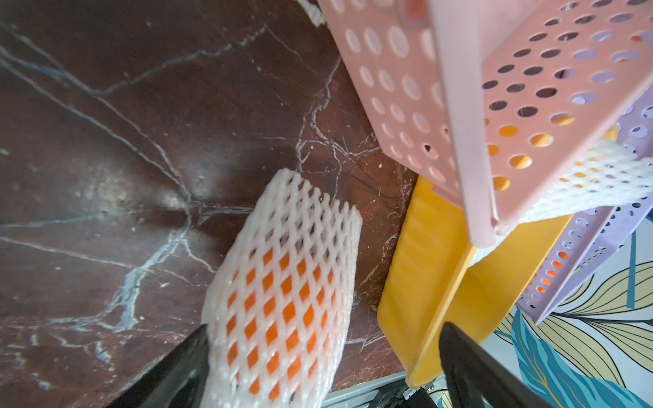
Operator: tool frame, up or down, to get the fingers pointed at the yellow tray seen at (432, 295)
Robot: Down.
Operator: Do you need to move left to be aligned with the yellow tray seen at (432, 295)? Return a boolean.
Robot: False
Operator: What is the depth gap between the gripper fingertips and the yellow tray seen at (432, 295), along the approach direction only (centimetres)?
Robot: 5.7 centimetres.
